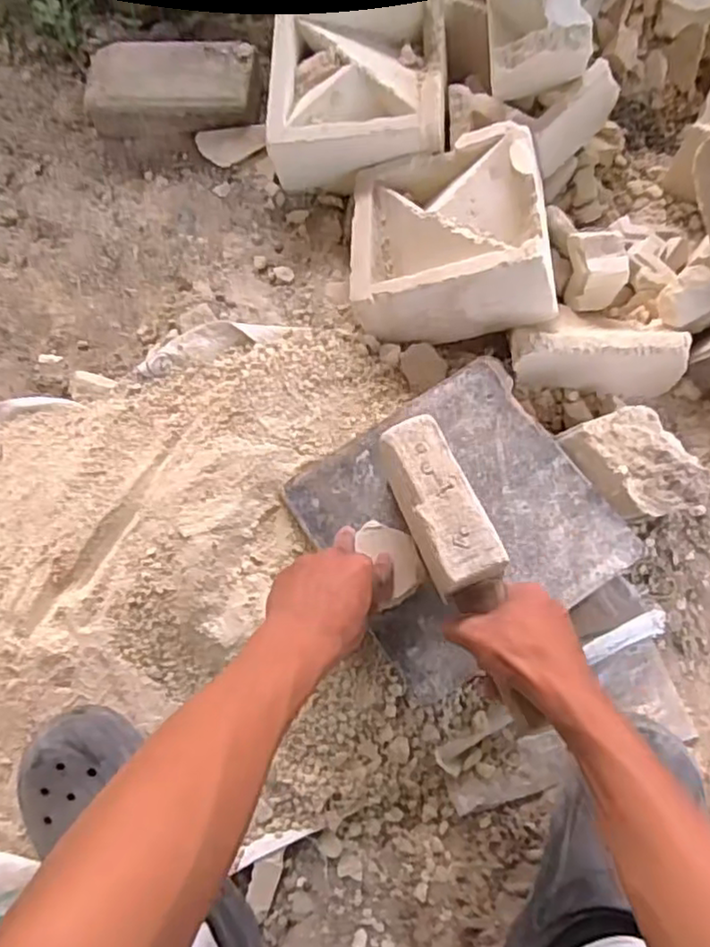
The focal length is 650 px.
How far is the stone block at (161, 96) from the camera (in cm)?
84.5
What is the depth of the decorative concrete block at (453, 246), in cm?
72.0
